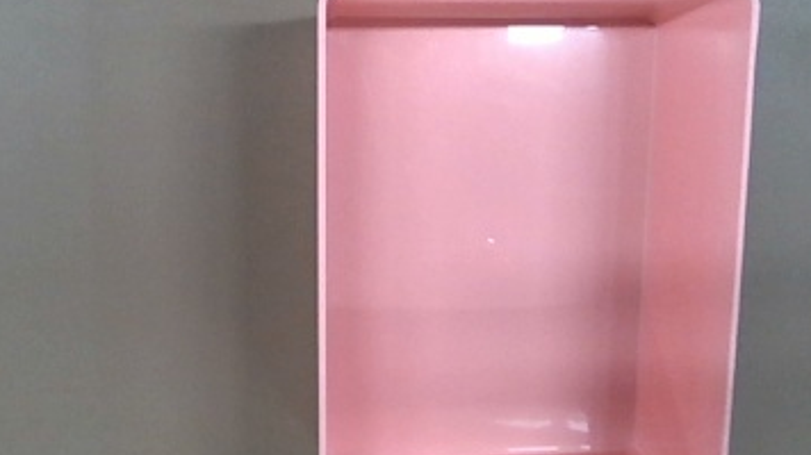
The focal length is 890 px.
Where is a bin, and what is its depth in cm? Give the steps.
Location: (700, 267)
Opposite edges: (320, 263), (741, 263)
Size in pixels = 741 - 320 = 421 px
Physical size: about 25.3 cm
Distance from the camera = focal length * physical size / size in pixels = 890 * 25.3 / 421 = 53.5 cm
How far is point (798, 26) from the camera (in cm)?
57.8
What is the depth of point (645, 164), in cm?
58.8
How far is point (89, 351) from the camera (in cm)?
58.4
